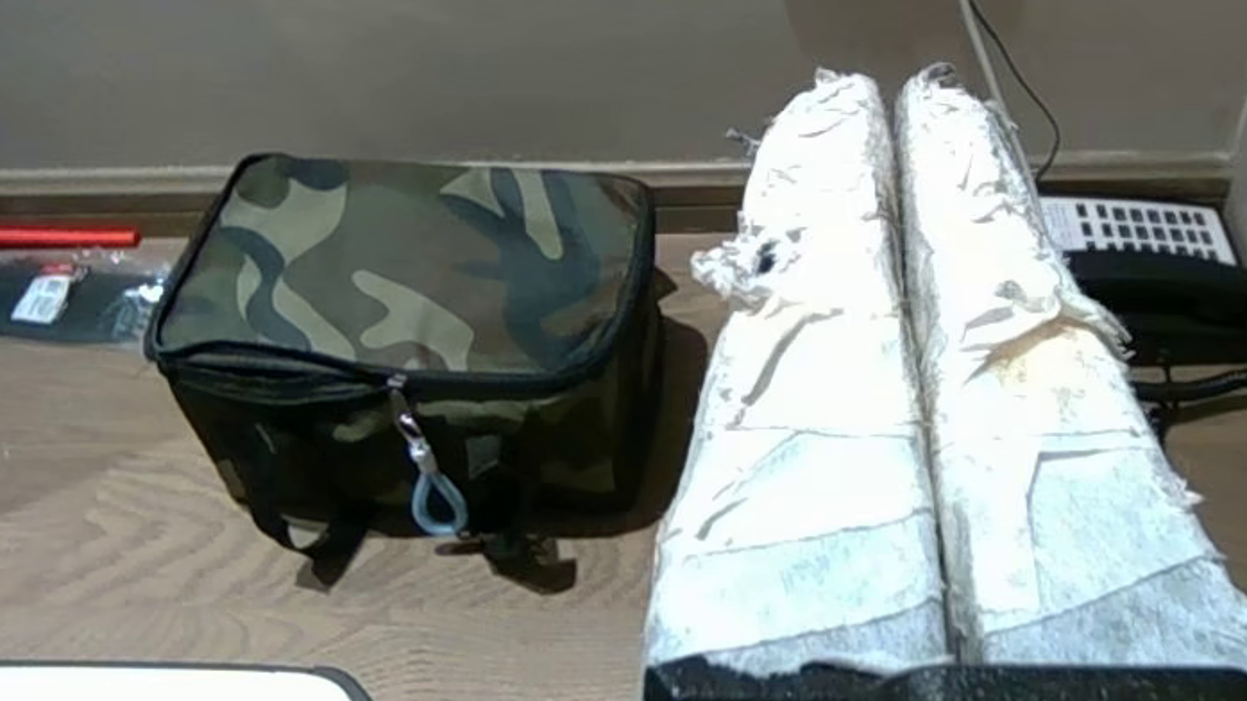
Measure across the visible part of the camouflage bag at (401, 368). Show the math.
Physical span ~ 26.4 cm
Edges: (392, 528), (413, 164)
Span in the image = sqrt((413 - 392)**2 + (528 - 164)**2) = 365 px
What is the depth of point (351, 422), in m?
0.751
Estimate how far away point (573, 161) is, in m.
1.017
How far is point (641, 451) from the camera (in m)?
0.853
